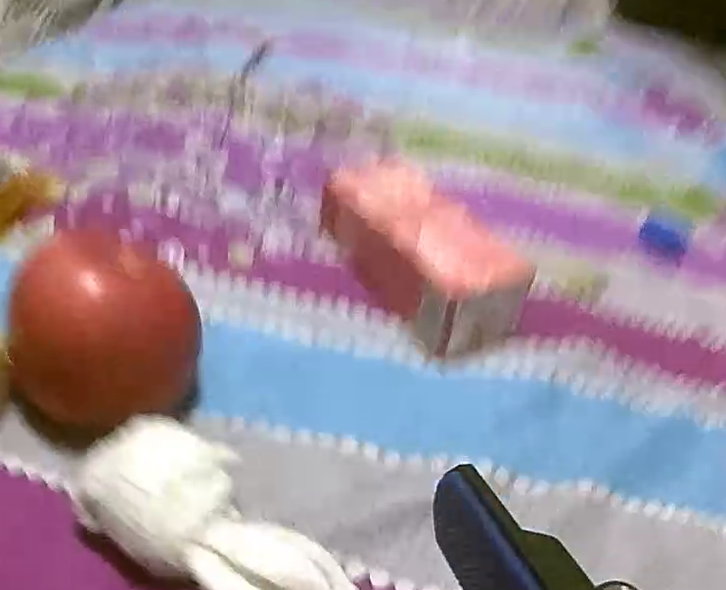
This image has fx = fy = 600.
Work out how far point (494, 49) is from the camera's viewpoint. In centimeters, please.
Looks like 72.0 centimeters.
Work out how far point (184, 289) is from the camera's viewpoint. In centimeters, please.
Looks like 21.9 centimeters.
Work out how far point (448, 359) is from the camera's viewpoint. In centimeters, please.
Looks like 27.1 centimeters.
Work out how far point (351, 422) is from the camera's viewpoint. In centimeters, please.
Looks like 23.2 centimeters.
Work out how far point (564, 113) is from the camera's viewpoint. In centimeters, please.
Looks like 55.9 centimeters.
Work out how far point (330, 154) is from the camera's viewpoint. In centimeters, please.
Looks like 42.0 centimeters.
